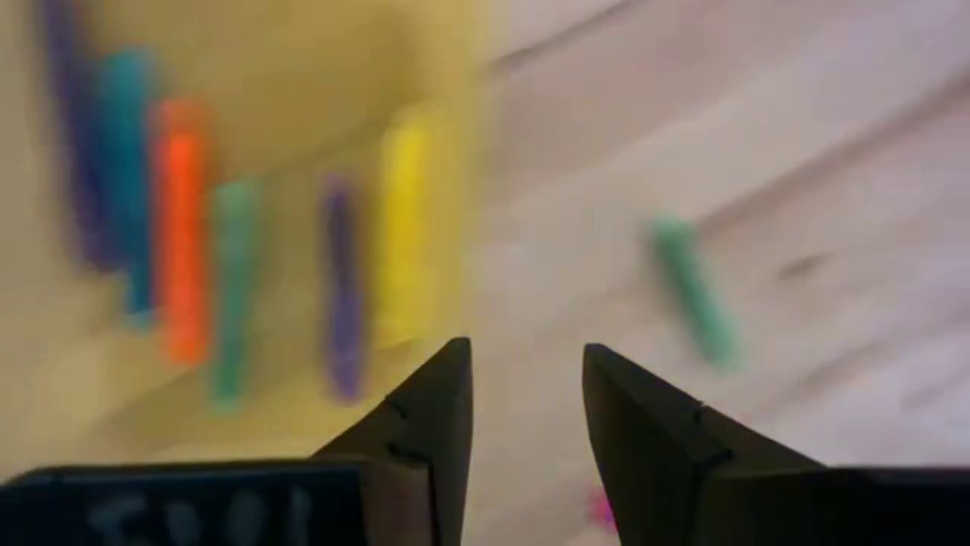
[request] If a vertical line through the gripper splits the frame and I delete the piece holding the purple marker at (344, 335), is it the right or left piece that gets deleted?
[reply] left
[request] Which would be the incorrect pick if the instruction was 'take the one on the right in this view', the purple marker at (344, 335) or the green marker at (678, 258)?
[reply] the purple marker
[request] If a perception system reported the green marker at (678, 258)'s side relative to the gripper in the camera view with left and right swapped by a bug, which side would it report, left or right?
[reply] left
